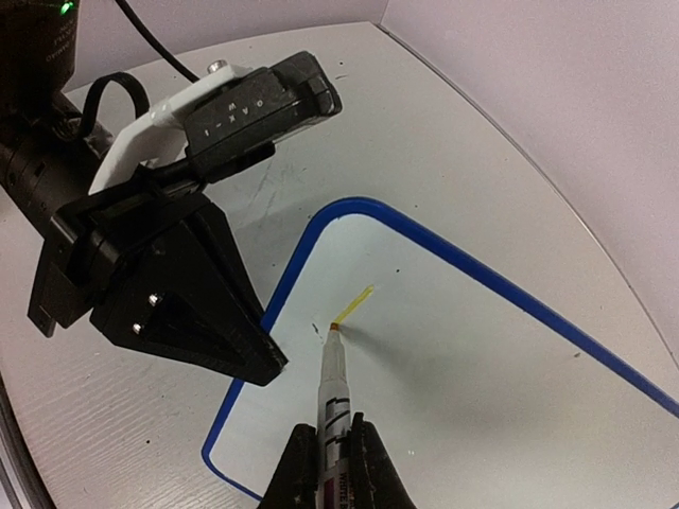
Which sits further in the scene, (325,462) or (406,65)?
(406,65)

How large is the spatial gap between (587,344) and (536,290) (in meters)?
0.307

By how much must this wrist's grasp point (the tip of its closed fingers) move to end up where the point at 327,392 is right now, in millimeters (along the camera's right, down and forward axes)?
(-3, -11, 9)

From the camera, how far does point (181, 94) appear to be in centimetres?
10.5

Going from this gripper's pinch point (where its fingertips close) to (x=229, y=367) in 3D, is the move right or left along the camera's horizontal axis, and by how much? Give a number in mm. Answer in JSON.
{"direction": "left", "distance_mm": 47}

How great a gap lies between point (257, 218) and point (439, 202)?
0.210 meters

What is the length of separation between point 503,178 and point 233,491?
485 millimetres

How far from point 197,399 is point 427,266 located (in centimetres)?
22.0

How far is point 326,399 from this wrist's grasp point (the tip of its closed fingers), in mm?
12

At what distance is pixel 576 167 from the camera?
0.482m

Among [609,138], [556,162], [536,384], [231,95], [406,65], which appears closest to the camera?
[231,95]

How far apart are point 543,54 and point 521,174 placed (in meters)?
0.203

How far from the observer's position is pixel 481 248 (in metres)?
0.394

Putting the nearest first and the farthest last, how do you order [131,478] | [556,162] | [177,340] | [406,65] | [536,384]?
1. [536,384]
2. [177,340]
3. [131,478]
4. [556,162]
5. [406,65]

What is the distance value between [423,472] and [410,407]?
51mm

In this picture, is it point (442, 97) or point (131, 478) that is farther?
point (442, 97)

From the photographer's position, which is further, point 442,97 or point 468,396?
point 442,97

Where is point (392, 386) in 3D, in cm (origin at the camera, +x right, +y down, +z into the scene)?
(2.5, 5.4, 14.3)

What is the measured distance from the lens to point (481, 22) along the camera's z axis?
50.2cm

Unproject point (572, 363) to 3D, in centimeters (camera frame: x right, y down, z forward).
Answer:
(9.3, 4.2, 11.6)

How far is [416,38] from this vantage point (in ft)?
2.043

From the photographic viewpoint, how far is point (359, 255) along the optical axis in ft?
0.408

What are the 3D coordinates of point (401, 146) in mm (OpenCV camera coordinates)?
(89, -139, 445)

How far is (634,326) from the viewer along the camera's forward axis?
401mm

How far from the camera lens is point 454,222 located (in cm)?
40.2

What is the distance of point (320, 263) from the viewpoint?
13.0 centimetres

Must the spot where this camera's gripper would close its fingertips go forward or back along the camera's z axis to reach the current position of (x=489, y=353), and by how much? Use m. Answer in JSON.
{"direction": "forward", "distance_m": 0.031}
